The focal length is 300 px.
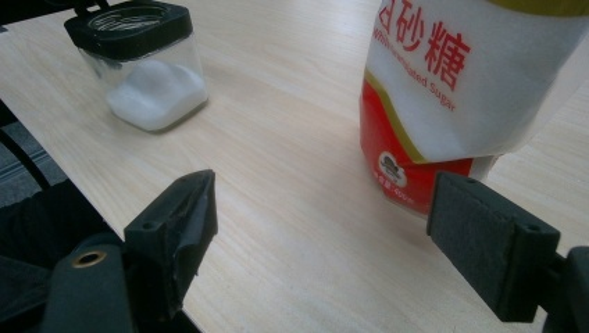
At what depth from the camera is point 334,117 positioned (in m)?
0.270

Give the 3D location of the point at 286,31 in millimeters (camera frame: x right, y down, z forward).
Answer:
(-10, -187, 416)

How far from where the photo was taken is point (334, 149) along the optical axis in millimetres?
239

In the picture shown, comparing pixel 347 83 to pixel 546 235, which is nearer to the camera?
pixel 546 235

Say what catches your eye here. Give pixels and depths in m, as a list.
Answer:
- jar (142,63): 0.217 m
- pouch (445,89): 0.127 m

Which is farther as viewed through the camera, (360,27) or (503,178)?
(360,27)

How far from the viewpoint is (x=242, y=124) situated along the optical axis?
26.6 centimetres

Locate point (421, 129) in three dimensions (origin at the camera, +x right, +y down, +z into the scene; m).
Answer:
(0.062, -0.018, 0.147)

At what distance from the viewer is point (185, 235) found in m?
0.074

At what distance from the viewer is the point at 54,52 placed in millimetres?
391

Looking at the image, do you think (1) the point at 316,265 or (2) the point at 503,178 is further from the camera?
(2) the point at 503,178

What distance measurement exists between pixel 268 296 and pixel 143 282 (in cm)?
10.5

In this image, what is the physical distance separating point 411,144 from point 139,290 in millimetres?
133

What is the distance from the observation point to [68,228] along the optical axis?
30.0cm

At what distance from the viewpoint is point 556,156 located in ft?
0.740

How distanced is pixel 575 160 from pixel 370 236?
174 millimetres

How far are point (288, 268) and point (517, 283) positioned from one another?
0.391 ft

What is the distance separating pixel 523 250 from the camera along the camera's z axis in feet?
0.215
